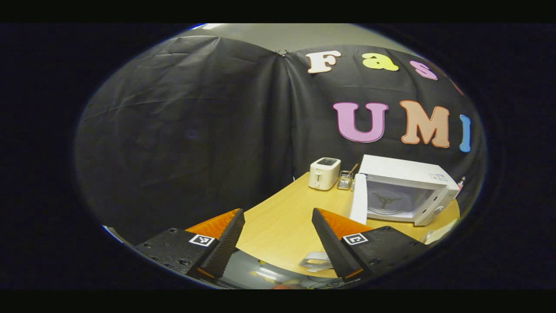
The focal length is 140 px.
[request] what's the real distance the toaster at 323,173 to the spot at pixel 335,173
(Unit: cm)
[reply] 10.9
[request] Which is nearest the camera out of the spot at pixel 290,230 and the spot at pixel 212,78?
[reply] spot at pixel 290,230
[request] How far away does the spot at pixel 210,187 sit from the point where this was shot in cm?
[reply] 62.2
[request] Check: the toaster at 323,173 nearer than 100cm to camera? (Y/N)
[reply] Y.
